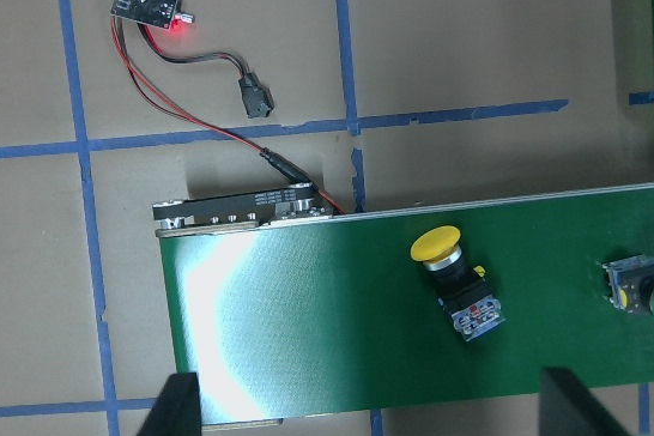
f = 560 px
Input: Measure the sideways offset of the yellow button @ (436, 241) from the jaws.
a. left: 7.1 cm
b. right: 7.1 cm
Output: b.
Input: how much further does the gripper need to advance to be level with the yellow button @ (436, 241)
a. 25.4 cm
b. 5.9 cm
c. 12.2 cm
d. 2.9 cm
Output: a.
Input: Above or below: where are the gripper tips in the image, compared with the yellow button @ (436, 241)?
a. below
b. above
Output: a.
